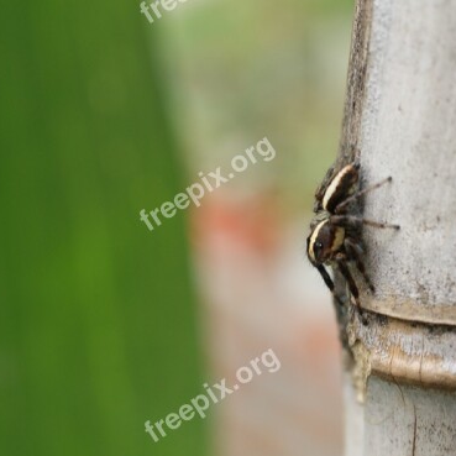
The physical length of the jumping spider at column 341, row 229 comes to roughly 1.2 cm.
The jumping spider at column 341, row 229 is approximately 0.7 cm in width.
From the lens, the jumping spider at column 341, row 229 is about 13.1 cm away.
